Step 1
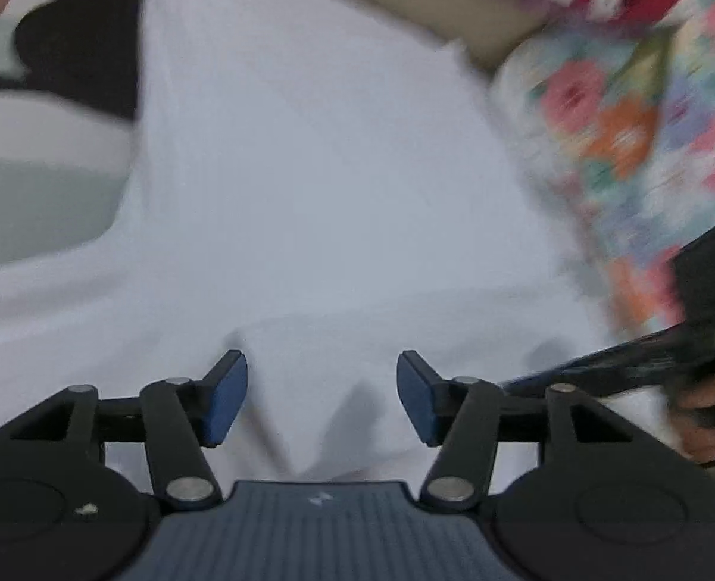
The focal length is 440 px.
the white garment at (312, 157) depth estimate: 12.6 in
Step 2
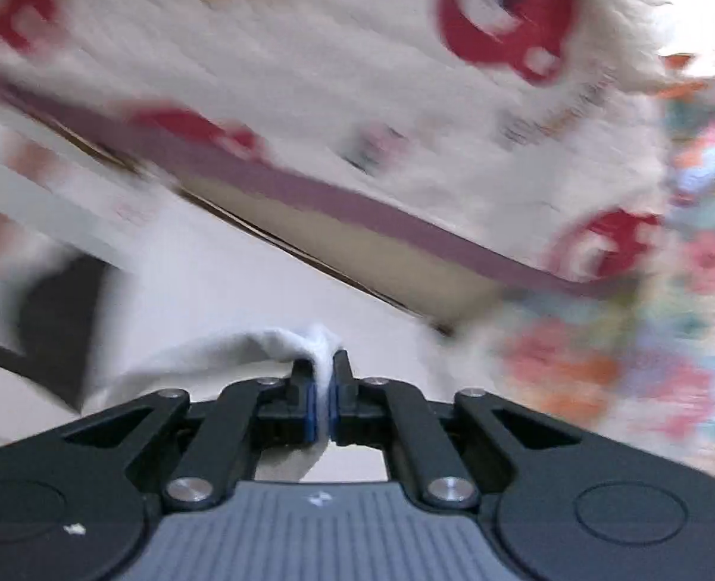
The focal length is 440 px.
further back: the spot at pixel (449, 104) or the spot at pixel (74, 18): the spot at pixel (449, 104)
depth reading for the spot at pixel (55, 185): 15.2 in
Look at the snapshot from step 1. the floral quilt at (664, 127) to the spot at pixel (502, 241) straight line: 21.3 in
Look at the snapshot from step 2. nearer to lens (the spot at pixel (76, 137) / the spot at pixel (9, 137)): the spot at pixel (9, 137)
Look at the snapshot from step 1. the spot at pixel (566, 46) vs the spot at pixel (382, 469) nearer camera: the spot at pixel (382, 469)
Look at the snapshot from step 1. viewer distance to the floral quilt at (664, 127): 25.7 in
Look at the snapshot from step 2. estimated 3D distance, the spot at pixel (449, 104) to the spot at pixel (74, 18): 18.9 in
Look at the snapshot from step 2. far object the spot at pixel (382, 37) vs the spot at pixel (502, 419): the spot at pixel (382, 37)
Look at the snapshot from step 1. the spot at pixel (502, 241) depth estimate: 17.8 in
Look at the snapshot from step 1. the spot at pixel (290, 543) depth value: 2.0 in
